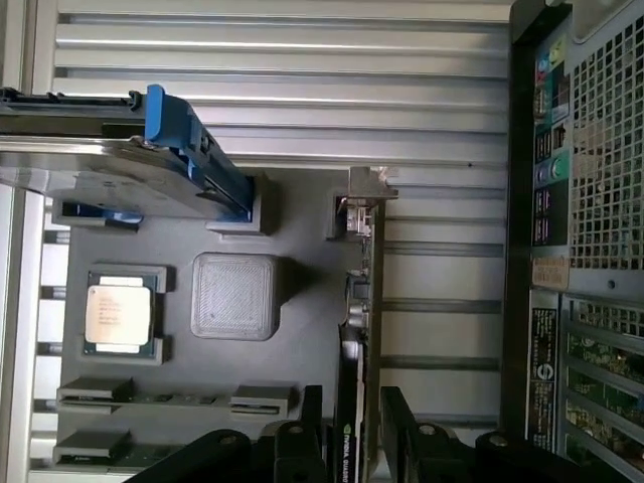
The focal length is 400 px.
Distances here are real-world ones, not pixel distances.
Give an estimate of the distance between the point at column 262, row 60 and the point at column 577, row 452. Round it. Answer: 33cm
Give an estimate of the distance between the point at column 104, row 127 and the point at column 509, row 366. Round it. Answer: 26cm
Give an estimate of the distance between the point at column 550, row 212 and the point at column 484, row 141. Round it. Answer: 7cm
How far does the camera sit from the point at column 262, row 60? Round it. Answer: 29cm
